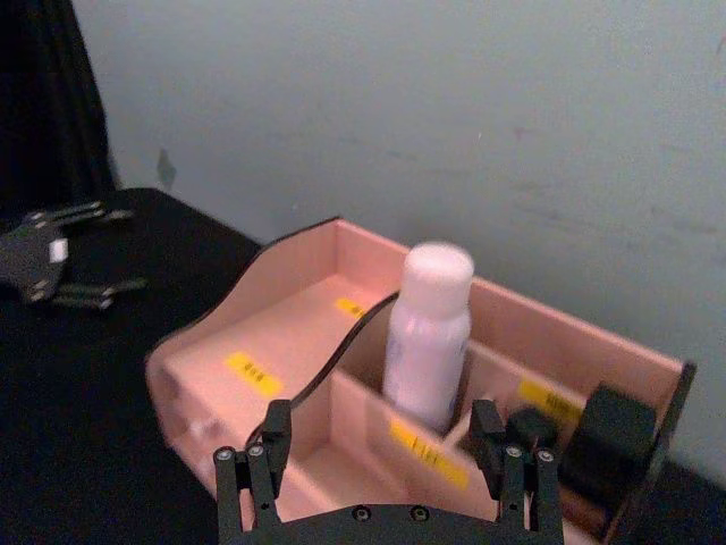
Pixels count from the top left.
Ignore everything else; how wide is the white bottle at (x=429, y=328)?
about 1.6 inches
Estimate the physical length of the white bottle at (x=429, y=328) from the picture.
about 3.9 inches
